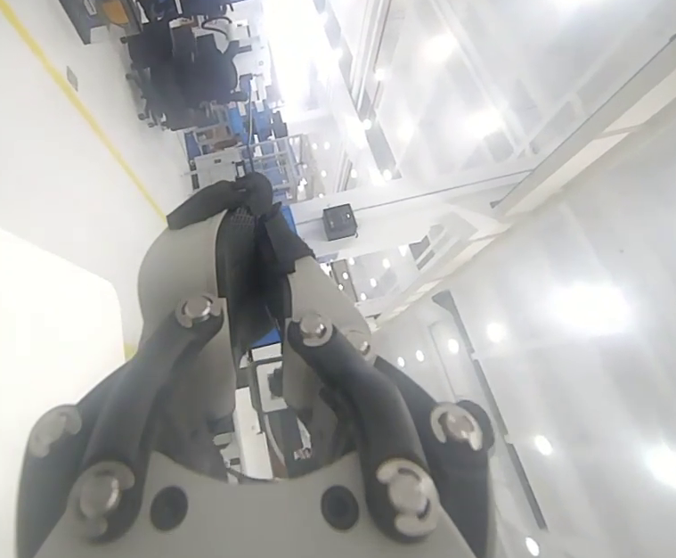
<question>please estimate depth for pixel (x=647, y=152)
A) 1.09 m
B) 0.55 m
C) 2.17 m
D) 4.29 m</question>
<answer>D)</answer>
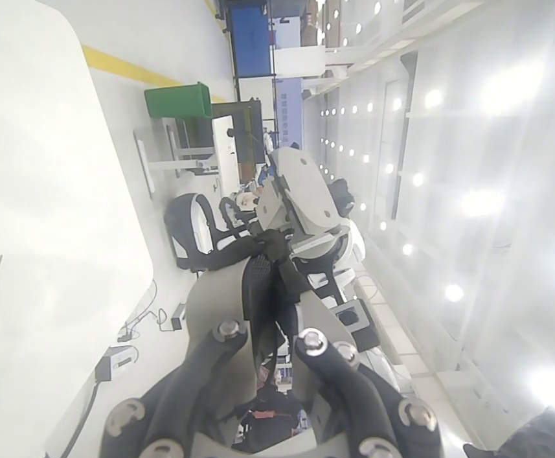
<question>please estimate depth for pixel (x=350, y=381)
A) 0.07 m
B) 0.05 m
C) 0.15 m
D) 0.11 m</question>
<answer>A)</answer>
